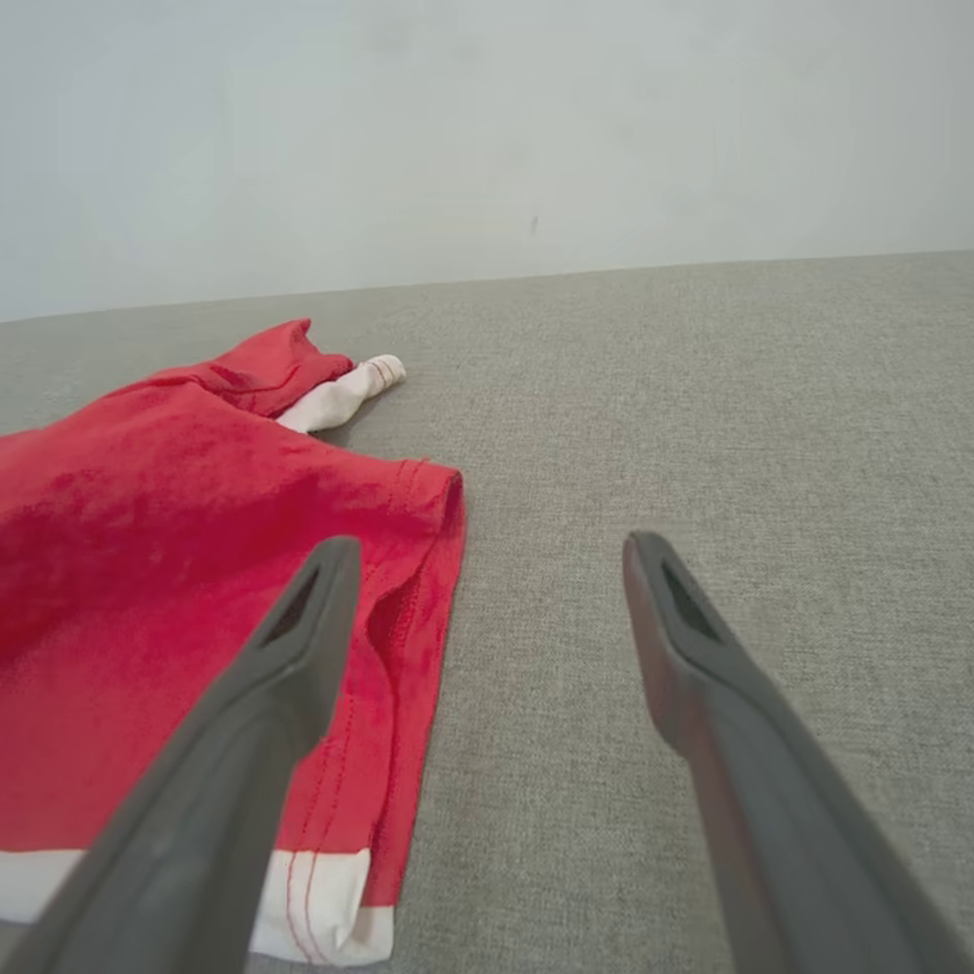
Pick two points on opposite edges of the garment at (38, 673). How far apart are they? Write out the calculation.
True size ≈ 14.6 cm
Edges: (4, 917), (75, 414)
Size in the image = sqrt((75 - 4)^2 + (917 - 414)^2) = 508 px
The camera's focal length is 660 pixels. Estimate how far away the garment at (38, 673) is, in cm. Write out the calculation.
Depth = focal length * true size / size in the image = 660 * 14.6 / 508 = 19.0 cm
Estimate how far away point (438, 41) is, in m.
0.519
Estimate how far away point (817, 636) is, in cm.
18.3
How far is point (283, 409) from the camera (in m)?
0.253
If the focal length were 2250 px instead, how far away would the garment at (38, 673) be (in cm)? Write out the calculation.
Depth = focal length * true size / size in the image = 2250 * 14.6 / 508 = 64.7 cm
